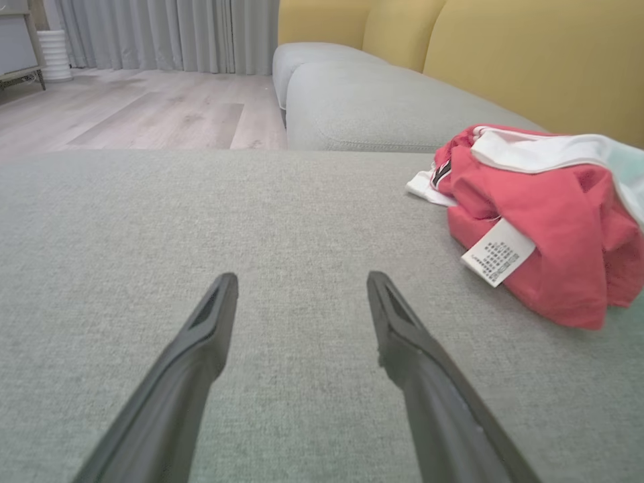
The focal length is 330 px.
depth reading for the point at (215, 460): 0.122 m.
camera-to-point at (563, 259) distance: 0.171 m.
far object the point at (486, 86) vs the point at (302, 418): The point at (486, 86).
